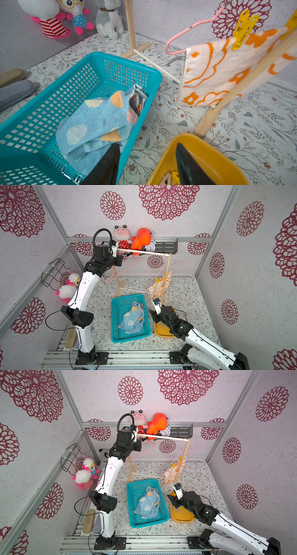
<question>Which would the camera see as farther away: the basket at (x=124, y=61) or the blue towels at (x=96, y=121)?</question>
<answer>The basket</answer>
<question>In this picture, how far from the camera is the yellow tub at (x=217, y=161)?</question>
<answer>236 mm</answer>
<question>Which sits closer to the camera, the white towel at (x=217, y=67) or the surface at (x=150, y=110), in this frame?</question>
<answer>The white towel at (x=217, y=67)</answer>
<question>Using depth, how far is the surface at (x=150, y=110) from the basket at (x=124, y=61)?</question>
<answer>173 mm</answer>
